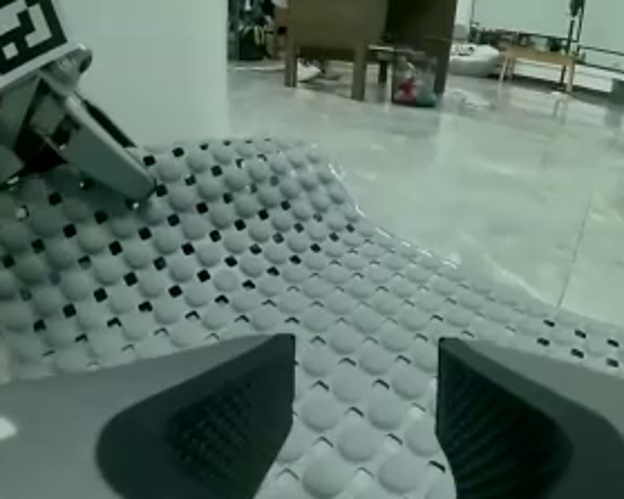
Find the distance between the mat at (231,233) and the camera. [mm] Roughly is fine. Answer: 309
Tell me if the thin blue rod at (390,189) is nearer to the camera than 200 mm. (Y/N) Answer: Can't see any thin blue rod.
